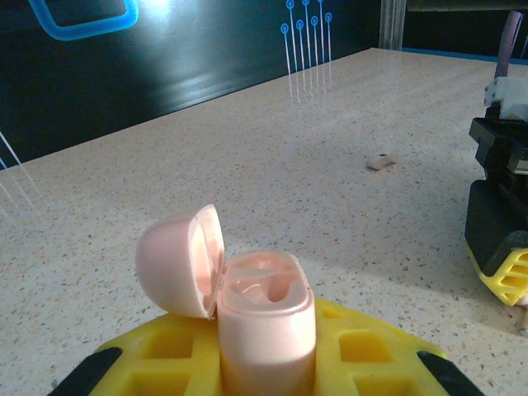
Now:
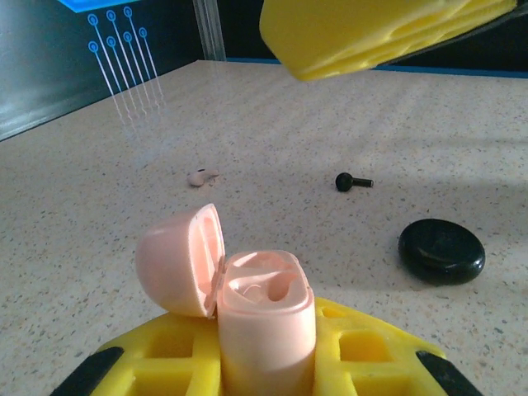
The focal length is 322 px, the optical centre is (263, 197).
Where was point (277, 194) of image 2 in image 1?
[462, 193]
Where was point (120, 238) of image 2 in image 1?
[303, 200]
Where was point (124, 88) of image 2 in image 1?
[300, 69]
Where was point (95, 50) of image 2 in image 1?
[285, 32]
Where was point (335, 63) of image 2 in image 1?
moved
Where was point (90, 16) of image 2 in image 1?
[288, 0]
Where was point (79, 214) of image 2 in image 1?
[266, 173]
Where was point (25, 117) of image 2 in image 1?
[221, 85]
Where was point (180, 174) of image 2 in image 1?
[357, 155]
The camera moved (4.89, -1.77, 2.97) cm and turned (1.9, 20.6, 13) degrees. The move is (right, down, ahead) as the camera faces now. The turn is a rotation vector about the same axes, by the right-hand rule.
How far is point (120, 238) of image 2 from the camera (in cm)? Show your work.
Same point in image 1: (303, 200)
Lens distortion: small
Corrected for the turn = (303, 200) rotated by (-1.9, -20.6, -13) degrees = (187, 215)
Disparity in x = 187 − 120 = 67 px
Pixels from centre = 187 − 263 = -76 px
Depth = (focal length × move right − pixels from centre × move ahead) ÷ disparity = (322 × 4.89 − (-76) × 2.97) ÷ 67 = (1574.58 − (-225.72)) ÷ 67 = 1800.3 ÷ 67 = 26.9 cm
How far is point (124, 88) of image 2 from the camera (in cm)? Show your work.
Same point in image 1: (300, 69)
Lens distortion: small
Corrected for the turn = (300, 69) rotated by (-1.9, -20.6, -13) degrees = (154, 85)
Disparity in x = 154 − 124 = 30 px
Pixels from centre = 154 − 263 = -109 px
Depth = (focal length × move right − pixels from centre × move ahead) ÷ disparity = (322 × 4.89 − (-109) × 2.97) ÷ 30 = (1574.58 − (-323.73)) ÷ 30 = 1898.31 ÷ 30 = 63.3 cm
